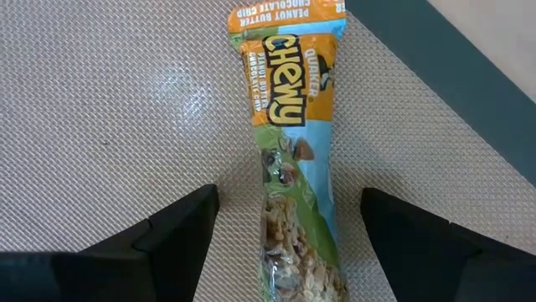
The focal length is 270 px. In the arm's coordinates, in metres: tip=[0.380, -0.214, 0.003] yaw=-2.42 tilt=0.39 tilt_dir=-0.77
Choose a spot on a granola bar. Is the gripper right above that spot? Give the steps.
Granola bar: at (292, 151)
Going straight down, the gripper lands at: (294, 200)
Gap right in the image ≈ -0.001 m
Gap up in the image ≈ 0.020 m
Image right, in the arm's axes = (cos(yaw), sin(yaw)) = (cos(-2.42), sin(-2.42)) = (-0.751, -0.661)
Image up, in the arm's axes = (-sin(yaw), cos(yaw)) = (0.661, -0.751)
Move = gap right * image right + gap up * image up = -0.001 * (-0.751, -0.661) + 0.020 * (0.661, -0.751) = (0.014, -0.014) m
Goal = tip + move = (0.380, -0.214) + (0.014, -0.014) = (0.394, -0.228) m
Distance to move = sqrt(0.014^2 + (-0.014)^2) = 0.01980 m
Lined up (within 0.02 m)? 0.01980 < 0.02, so yes
